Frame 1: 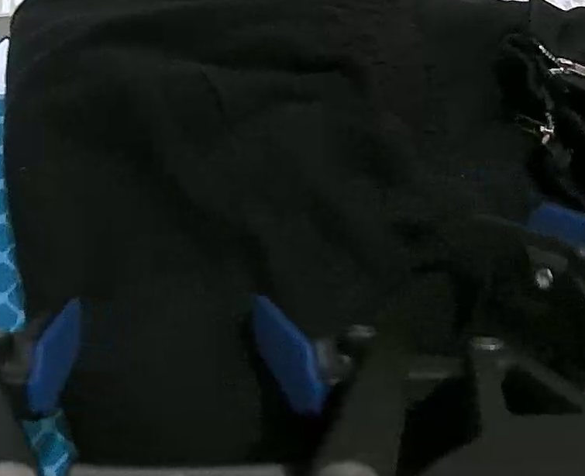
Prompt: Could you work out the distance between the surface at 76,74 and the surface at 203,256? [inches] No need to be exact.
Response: The surface at 76,74 and the surface at 203,256 are 4 inches apart.

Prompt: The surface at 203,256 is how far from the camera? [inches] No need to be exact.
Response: Along the camera's viewing axis, the surface at 203,256 is 7 inches out.

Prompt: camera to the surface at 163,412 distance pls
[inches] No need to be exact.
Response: The distance from the camera to the surface at 163,412 is 6 inches.

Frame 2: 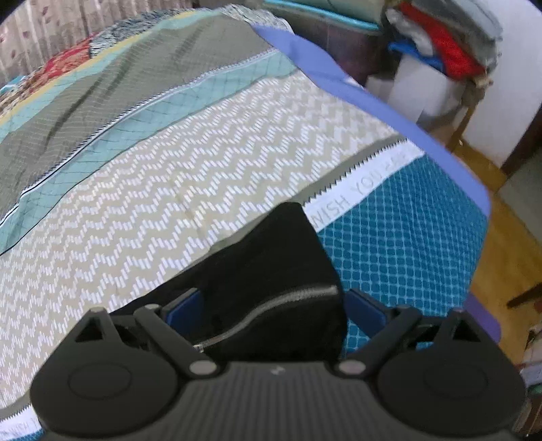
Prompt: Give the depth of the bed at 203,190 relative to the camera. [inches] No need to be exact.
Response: The camera's distance to the bed at 203,190 comes out to 13 inches.

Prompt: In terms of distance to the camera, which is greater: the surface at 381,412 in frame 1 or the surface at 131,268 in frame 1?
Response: Measured from the camera, the farther of the surface at 381,412 in frame 1 and the surface at 131,268 in frame 1 is the surface at 131,268 in frame 1.

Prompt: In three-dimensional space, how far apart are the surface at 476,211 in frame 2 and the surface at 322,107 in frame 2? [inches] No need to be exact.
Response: In the real scene, the surface at 476,211 in frame 2 and the surface at 322,107 in frame 2 are separated by 13 inches, point to point.

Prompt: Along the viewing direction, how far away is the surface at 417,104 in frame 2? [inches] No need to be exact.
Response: The surface at 417,104 in frame 2 sits 18 inches from the camera.

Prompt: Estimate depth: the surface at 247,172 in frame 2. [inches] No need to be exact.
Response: From the lens, the surface at 247,172 in frame 2 is about 13 inches away.

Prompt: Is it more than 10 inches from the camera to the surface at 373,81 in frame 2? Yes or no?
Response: yes

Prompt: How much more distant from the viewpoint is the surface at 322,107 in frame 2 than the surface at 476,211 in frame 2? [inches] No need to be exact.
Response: Seen from the camera, the surface at 322,107 in frame 2 lies further off than the surface at 476,211 in frame 2 by about 3 inches.

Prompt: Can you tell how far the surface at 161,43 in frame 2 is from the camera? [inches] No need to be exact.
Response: The distance from the camera to the surface at 161,43 in frame 2 is 16 inches.

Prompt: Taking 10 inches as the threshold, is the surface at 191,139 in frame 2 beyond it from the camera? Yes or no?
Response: yes

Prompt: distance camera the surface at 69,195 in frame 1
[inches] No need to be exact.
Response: From the lens, the surface at 69,195 in frame 1 is about 7 inches away.

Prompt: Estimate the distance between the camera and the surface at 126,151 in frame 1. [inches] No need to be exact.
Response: From where the picture was taken, the surface at 126,151 in frame 1 is about 8 inches away.

